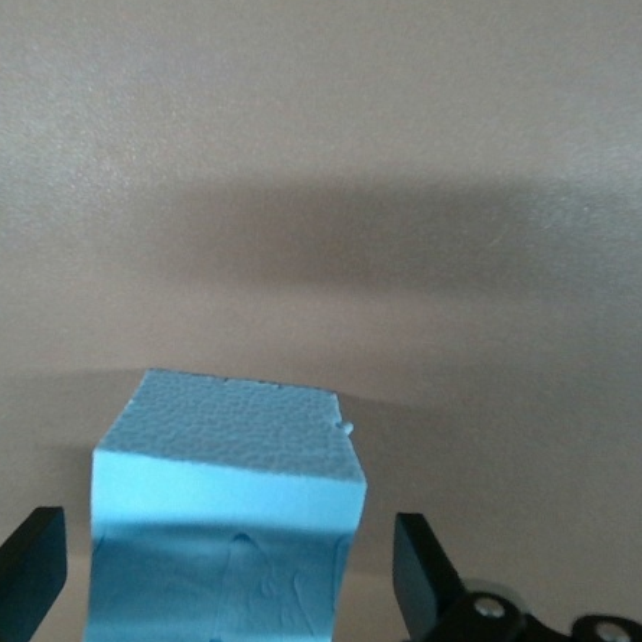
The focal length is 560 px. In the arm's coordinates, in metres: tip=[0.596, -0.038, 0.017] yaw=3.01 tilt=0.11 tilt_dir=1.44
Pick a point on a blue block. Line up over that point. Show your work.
Blue block: pixel (224, 559)
Spot straight below the gripper: (230, 545)
Error right in the picture ≈ 0.002 m
Error up in the picture ≈ 0.018 m (as if seen from straight overhead; perspective puts the point's pixel below the landing spot)
Picture right, in the arm's axes = (cos(yaw), sin(yaw)) = (cos(3.01), sin(3.01)) = (-0.991, 0.131)
Picture up, in the arm's axes = (-sin(yaw), cos(yaw)) = (-0.131, -0.991)
Move = error right × picture right + error up × picture up = 0.002 × (-0.991, 0.131) + 0.018 × (-0.131, -0.991) = (-0.004, -0.018) m
New position = tip + move = (0.596, -0.038) + (-0.004, -0.018) = (0.592, -0.056) m
Distance to move = √((-0.004)² + (-0.018)²) = 0.018 m
Lined up to begin with (within 0.02 m)? 0.018 < 0.02, so yes
